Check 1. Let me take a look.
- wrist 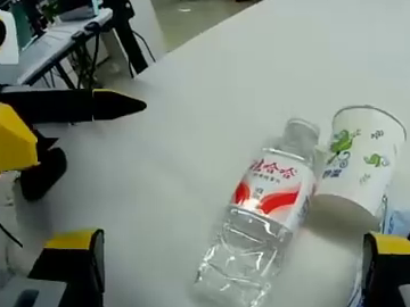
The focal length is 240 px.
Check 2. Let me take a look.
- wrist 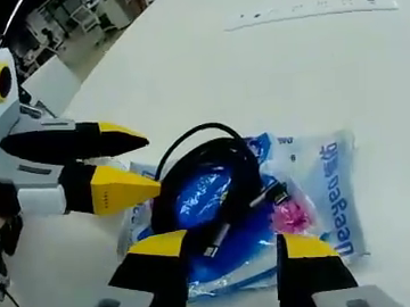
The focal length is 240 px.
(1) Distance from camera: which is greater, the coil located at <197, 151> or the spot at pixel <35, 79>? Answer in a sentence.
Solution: In terms of distance to the camera, between the coil located at <197, 151> and the spot at pixel <35, 79> the larger belongs to the spot at pixel <35, 79>.
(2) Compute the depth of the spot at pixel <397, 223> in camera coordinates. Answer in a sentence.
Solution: Seen from the camera, the spot at pixel <397, 223> lies at a depth of 125 millimeters.
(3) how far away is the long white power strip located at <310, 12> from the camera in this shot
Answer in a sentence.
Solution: The camera is separated from the long white power strip located at <310, 12> by 296 millimeters.
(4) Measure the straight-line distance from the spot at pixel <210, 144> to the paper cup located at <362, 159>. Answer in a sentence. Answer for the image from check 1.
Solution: The direct distance between the spot at pixel <210, 144> and the paper cup located at <362, 159> works out to 167 millimeters.
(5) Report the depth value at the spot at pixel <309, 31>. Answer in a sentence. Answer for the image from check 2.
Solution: The distance between the lens and the spot at pixel <309, 31> is 273 millimeters.
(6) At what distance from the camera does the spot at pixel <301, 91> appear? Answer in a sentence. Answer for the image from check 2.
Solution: The z-distance from the camera to the spot at pixel <301, 91> is 229 millimeters.
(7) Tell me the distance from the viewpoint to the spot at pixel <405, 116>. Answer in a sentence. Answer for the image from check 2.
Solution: The depth at the spot at pixel <405, 116> is 156 millimeters.
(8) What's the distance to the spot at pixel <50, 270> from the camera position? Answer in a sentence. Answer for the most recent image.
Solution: From the lens, the spot at pixel <50, 270> is about 277 millimeters away.
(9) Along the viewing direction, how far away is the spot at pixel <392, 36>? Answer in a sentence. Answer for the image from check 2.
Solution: Seen from the camera, the spot at pixel <392, 36> lies at a depth of 199 millimeters.
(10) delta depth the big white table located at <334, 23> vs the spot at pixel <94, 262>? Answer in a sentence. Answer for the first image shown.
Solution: From the camera, the big white table located at <334, 23> is more distant than the spot at pixel <94, 262> by 313 millimeters.
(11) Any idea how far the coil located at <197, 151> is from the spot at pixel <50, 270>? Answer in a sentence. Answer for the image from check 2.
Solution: The Euclidean distance from the coil located at <197, 151> to the spot at pixel <50, 270> measures 301 millimeters.
